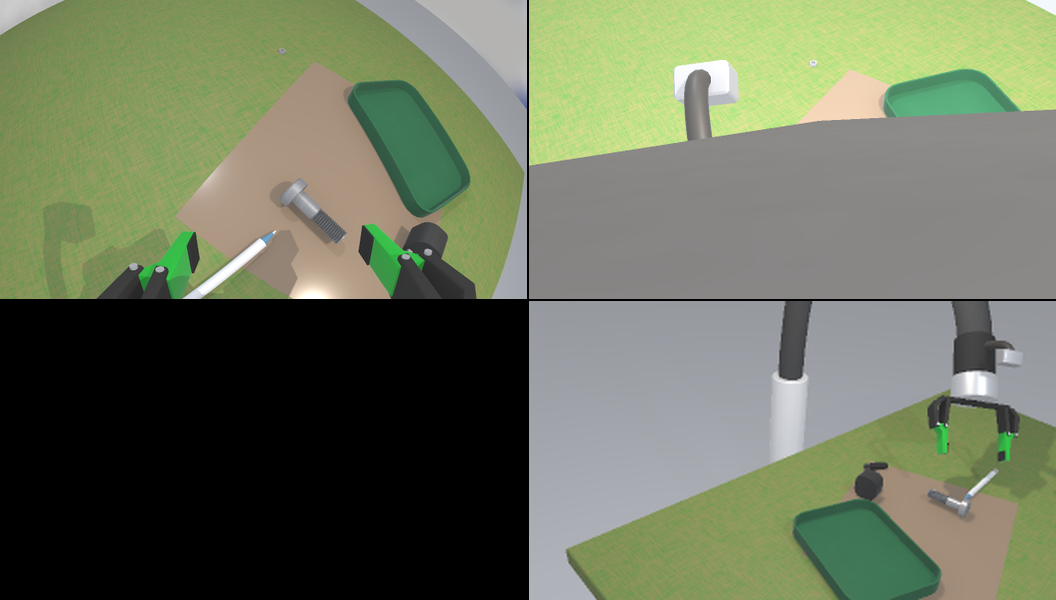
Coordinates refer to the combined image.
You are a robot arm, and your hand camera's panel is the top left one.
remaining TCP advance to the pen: 0.04 m
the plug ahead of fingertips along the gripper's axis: 0.04 m
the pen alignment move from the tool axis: left by 0.04 m, down by 0.05 m
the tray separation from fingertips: 0.27 m
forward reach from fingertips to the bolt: 0.07 m
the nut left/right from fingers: right by 0.02 m
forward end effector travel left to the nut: 0.25 m
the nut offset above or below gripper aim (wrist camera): up by 0.18 m
